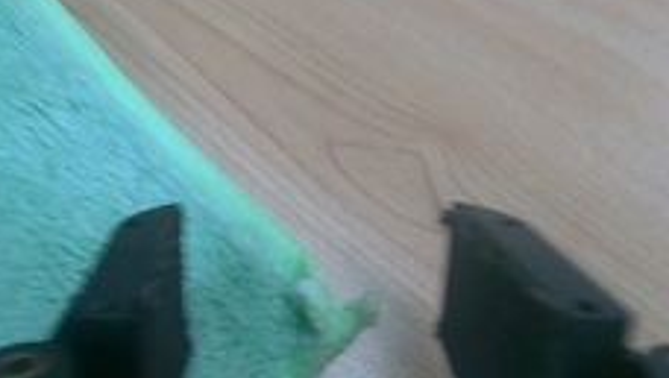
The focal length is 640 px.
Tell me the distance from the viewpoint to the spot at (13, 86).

That's 13.7 centimeters.

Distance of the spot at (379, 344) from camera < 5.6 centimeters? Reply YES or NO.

NO.

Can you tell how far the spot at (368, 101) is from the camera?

I'd say 15.0 centimeters.

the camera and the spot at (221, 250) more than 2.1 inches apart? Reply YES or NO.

YES.

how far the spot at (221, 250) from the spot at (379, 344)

Just about 3.7 centimeters.

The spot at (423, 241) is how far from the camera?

Estimated at 13.4 centimeters.

